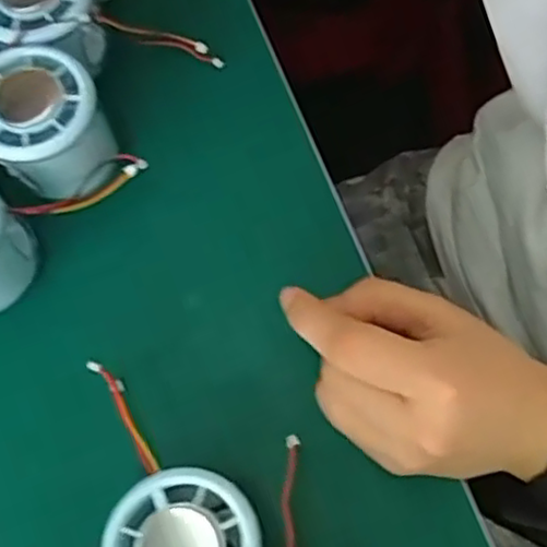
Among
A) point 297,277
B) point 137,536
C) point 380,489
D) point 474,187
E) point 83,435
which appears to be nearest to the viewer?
point 137,536

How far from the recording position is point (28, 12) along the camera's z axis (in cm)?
34.6

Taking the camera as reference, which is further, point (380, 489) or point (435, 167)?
point (435, 167)

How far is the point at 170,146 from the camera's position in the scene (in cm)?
37.7

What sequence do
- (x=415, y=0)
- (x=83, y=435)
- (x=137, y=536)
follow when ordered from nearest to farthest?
(x=137, y=536)
(x=83, y=435)
(x=415, y=0)

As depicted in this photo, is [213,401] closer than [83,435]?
Yes

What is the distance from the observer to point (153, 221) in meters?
0.365

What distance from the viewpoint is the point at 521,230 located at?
0.444 meters

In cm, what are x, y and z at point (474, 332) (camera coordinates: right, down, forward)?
(8.6, 2.5, 30.3)

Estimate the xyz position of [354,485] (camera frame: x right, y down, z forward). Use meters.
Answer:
(0.038, 0.098, 0.335)

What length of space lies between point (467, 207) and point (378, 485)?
236 millimetres

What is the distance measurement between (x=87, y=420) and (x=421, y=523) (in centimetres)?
20.4

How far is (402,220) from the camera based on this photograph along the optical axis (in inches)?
21.46

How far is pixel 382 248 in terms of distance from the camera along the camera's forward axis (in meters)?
0.544

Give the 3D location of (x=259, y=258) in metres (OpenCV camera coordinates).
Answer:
(-0.007, -0.008, 0.371)

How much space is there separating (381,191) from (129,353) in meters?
0.282

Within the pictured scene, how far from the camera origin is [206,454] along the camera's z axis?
13.42 inches

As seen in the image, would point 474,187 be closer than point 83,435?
No

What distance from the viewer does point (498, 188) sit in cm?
47.2

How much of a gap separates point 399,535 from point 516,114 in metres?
0.283

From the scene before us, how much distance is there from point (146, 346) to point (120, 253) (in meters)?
0.048

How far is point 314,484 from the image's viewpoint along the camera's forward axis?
33.7 centimetres

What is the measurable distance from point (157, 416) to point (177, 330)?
42mm
